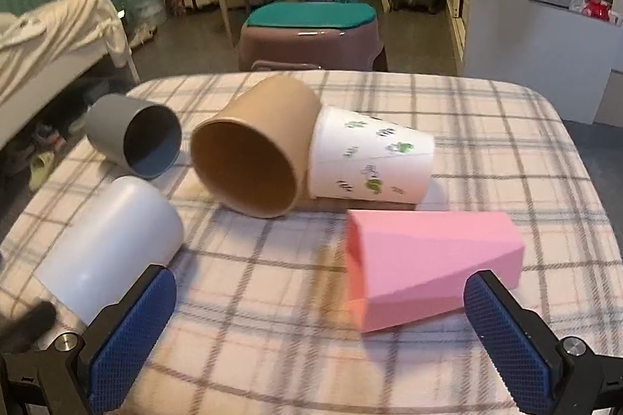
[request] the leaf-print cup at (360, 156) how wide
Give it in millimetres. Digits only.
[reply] 57
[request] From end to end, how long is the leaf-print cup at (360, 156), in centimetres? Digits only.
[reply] 8.2
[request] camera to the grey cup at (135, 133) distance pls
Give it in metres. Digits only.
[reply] 0.339
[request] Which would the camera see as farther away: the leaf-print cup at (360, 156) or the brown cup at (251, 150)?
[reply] brown cup
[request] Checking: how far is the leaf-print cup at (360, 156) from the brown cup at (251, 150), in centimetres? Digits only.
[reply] 11.4
